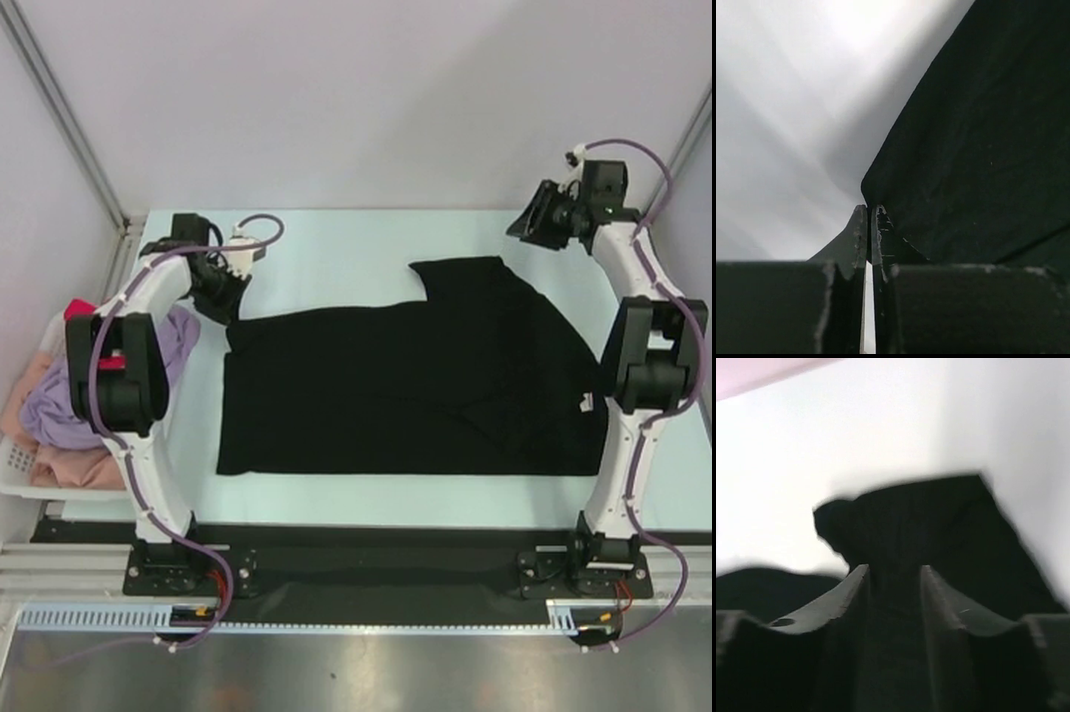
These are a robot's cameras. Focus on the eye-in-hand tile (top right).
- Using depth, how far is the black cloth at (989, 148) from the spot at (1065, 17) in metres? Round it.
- Roughly 0.08 m.
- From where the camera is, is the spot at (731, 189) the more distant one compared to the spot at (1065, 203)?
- No.
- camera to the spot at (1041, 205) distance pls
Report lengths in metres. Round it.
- Roughly 0.21 m.
